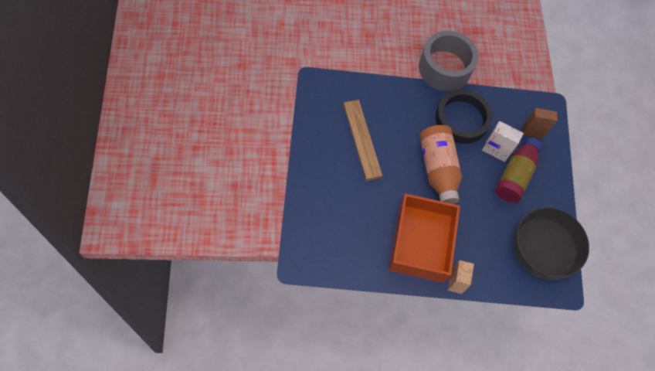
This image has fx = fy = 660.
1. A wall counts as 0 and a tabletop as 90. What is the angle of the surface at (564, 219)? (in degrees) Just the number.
9
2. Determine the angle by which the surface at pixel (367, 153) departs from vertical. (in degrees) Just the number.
90
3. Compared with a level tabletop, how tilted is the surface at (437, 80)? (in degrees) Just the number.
90
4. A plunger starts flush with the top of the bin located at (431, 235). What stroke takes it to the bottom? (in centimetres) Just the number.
4
